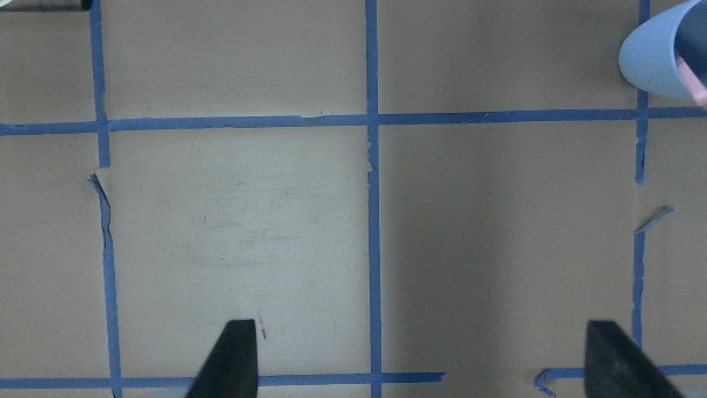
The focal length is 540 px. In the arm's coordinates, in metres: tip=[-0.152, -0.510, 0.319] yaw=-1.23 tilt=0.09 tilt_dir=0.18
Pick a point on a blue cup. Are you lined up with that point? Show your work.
Blue cup: pixel (701, 29)
Spot straight below the gripper: (387, 193)
Offset right in the picture ≈ 0.258 m
Offset up in the picture ≈ 0.132 m
Picture right, in the arm's axes = (cos(yaw), sin(yaw)) = (cos(-1.23), sin(-1.23)) = (0.334, -0.942)
Picture up, in the arm's axes = (-sin(yaw), cos(yaw)) = (0.942, 0.334)
Move = offset right × picture right + offset up × picture up = 0.258 × (0.334, -0.942) + 0.132 × (0.942, 0.334) = (0.211, -0.199) m
Target = tip + move = (-0.152, -0.510) + (0.211, -0.199) = (0.059, -0.709) m
Distance to move = √(0.211² + (-0.199)²) = 0.290 m
Lined up (within 0.02 m)? 0.290 ≥ 0.02, so no
